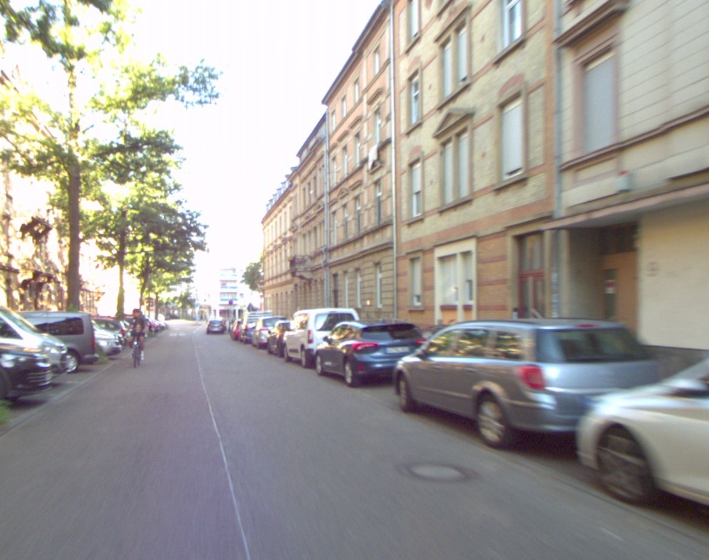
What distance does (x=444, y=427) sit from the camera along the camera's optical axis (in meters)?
9.23

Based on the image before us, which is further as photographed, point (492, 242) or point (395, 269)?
point (395, 269)

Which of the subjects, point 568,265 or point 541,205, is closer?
point 568,265

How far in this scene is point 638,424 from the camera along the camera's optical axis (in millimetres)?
5150

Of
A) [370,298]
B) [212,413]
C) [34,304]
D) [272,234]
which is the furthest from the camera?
[272,234]

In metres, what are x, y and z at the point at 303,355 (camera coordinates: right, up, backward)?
(-1.74, -2.33, -17.78)

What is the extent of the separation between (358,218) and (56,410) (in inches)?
928

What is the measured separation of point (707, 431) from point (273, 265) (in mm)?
58559

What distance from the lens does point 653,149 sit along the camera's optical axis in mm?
12892

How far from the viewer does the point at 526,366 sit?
267 inches

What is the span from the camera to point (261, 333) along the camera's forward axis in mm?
28091

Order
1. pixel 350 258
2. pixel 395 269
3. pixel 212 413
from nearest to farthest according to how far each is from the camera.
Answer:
pixel 212 413 → pixel 395 269 → pixel 350 258

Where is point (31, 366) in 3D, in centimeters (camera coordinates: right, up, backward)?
(-556, -147, -894)

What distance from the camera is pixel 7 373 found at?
8.44 meters

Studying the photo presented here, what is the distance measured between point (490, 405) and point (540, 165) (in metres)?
10.6

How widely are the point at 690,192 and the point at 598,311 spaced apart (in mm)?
3941

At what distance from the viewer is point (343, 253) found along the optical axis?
112ft

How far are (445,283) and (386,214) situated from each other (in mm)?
6369

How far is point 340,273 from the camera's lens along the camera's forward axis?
34.9 metres

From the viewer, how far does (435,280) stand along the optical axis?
72.6 feet

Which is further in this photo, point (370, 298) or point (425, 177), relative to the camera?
point (370, 298)

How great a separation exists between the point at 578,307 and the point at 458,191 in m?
6.85

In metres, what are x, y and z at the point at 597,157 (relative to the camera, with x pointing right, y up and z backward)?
(4.77, 2.50, -14.13)
